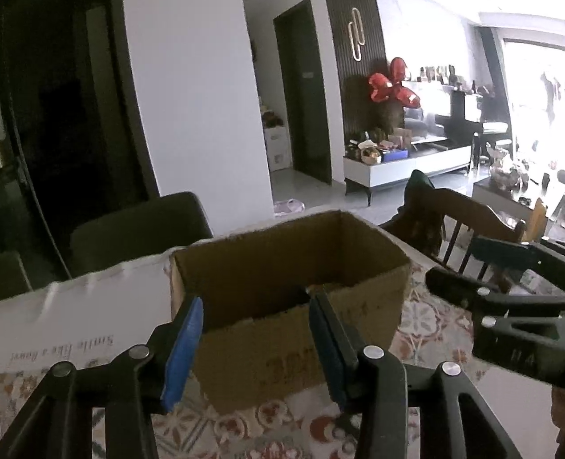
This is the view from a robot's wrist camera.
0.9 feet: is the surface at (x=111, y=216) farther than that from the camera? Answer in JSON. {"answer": true}
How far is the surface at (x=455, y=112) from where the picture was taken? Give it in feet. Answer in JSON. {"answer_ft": 9.3}
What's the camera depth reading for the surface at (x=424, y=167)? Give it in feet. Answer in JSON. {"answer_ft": 8.3}
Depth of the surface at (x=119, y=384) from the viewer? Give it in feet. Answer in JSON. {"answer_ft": 0.2}
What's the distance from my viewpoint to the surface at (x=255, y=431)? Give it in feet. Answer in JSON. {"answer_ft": 0.8}
